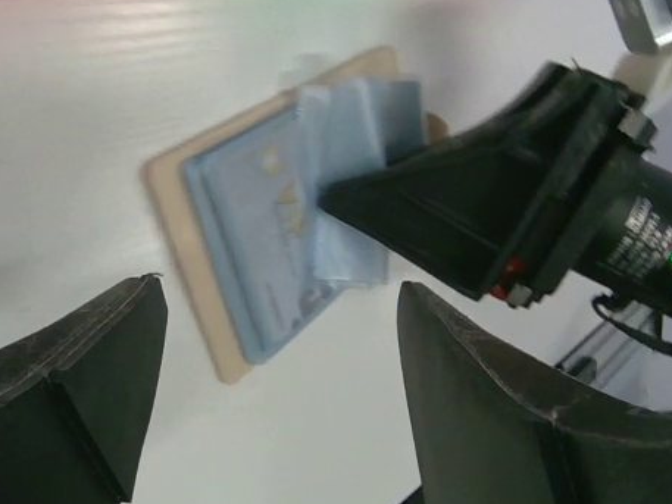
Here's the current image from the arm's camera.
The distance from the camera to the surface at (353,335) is 339 mm.
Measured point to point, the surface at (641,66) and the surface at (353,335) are 183 mm apart.
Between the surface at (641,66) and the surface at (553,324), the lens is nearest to the surface at (641,66).
